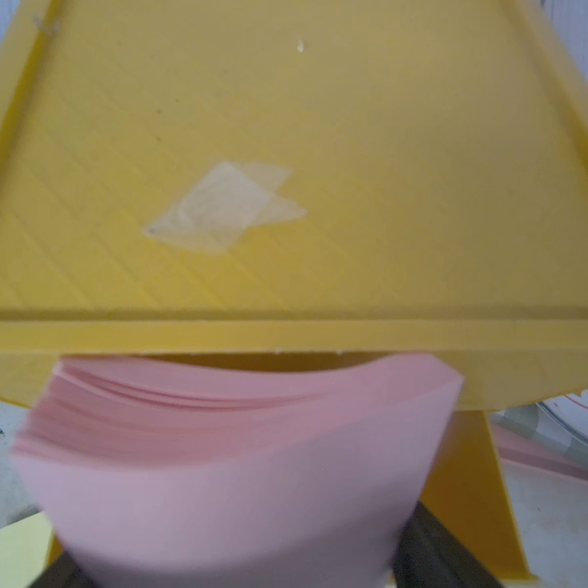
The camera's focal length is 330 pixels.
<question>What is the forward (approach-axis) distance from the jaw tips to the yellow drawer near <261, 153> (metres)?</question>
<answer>0.039</answer>
